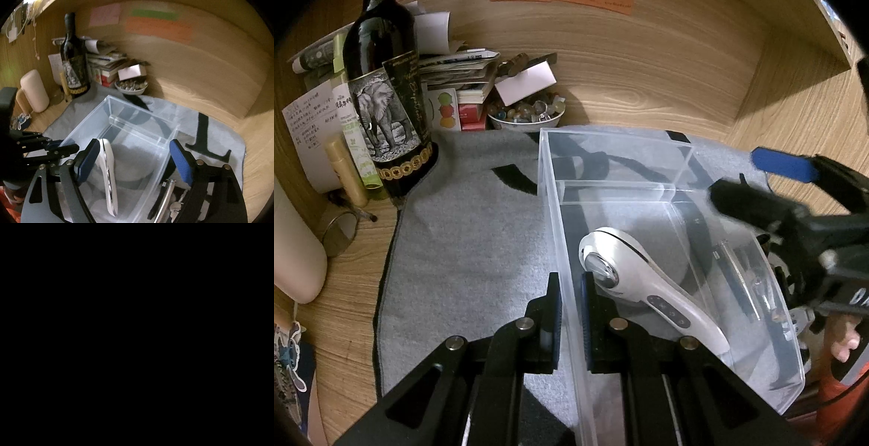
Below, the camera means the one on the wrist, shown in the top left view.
Relative to the camera, point column 144, row 104 sits at a depth of 31.9 cm.
The distance from the camera to point column 179, row 61 minus the distance to point column 201, row 52 comes out to 5.5 cm.
Of point column 107, row 68 and point column 179, row 87, nearest the camera position is point column 107, row 68.
